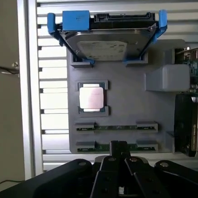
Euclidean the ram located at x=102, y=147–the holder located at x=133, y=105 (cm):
9.4
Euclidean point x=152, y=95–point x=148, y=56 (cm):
7.1
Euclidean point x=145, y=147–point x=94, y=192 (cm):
25.6
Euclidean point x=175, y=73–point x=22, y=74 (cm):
27.5
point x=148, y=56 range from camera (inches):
12.6
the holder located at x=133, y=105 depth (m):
0.325
